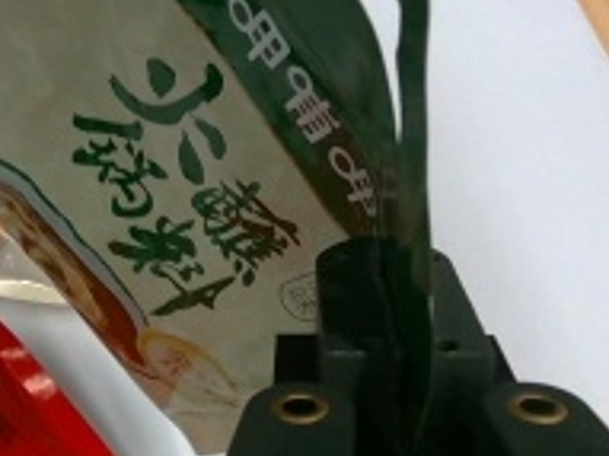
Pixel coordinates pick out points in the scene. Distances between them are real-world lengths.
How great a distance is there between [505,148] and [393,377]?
0.998 feet

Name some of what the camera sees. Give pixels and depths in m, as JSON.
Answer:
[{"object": "packet", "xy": [189, 173], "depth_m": 0.116}]

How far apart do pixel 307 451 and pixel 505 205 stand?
301 mm

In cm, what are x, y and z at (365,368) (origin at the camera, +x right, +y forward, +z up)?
(0.7, 7.9, -1.6)

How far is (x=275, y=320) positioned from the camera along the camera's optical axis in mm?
135

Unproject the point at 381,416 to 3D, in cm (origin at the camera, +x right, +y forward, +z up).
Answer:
(0.9, 7.8, -2.1)

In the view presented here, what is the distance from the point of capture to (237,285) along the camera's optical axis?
133 mm

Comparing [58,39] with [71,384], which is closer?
[58,39]

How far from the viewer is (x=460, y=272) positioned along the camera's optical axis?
31.6 cm

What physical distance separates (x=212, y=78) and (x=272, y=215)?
0.082 ft

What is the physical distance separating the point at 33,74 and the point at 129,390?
0.485 feet

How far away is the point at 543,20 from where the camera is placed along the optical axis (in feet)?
1.385

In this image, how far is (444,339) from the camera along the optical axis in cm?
8.0

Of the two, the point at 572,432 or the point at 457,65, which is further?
the point at 457,65

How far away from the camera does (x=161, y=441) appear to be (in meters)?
0.239

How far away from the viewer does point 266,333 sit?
0.461 feet

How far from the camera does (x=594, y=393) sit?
31.0 centimetres

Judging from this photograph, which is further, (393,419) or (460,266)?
(460,266)
